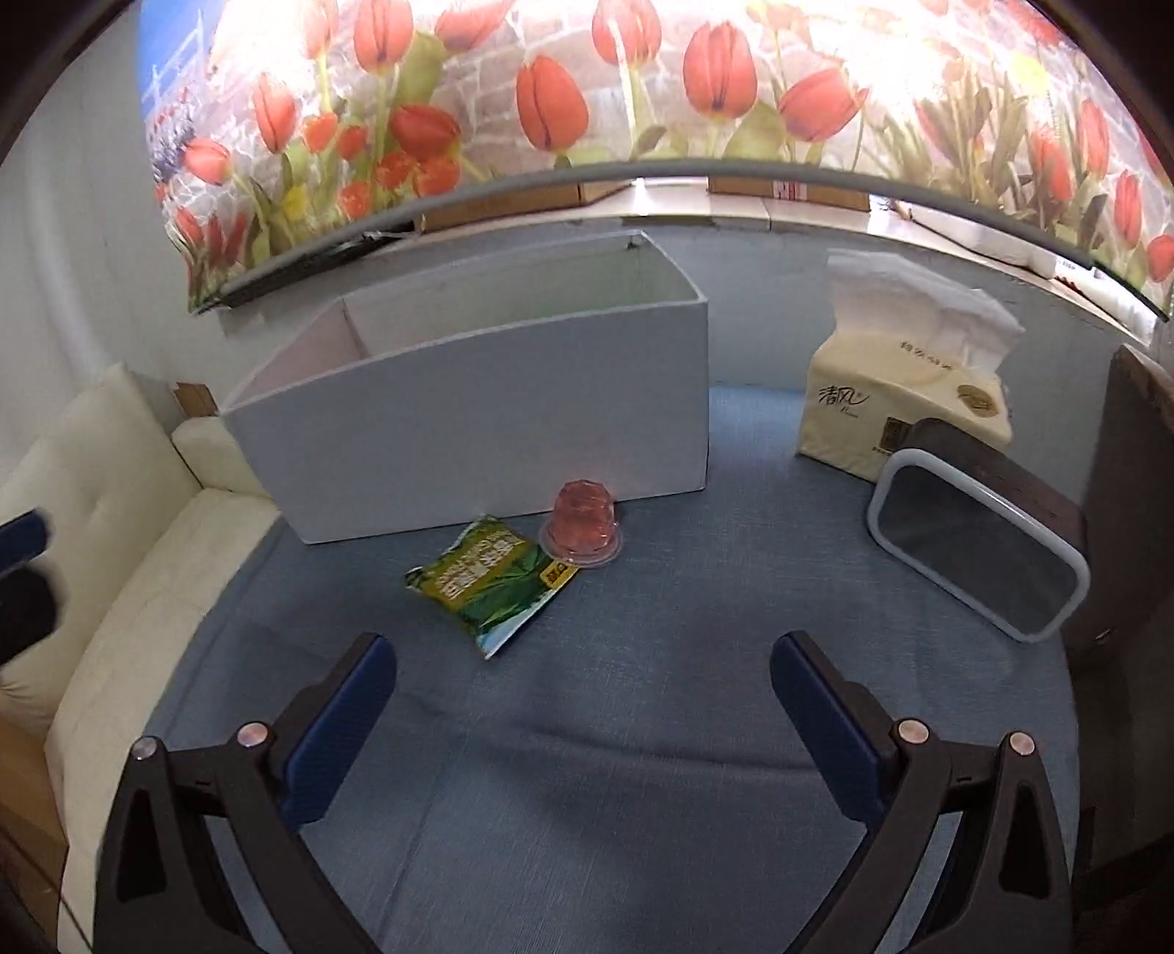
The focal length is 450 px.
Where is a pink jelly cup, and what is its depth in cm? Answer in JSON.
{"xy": [582, 518], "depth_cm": 24.1}
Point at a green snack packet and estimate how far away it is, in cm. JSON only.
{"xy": [494, 580], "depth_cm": 22.9}
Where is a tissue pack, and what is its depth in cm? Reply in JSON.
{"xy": [903, 412], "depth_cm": 20.7}
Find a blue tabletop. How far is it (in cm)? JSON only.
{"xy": [588, 771], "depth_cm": 16.7}
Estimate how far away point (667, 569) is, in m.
0.236
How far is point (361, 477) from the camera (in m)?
0.250
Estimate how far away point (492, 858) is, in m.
0.142
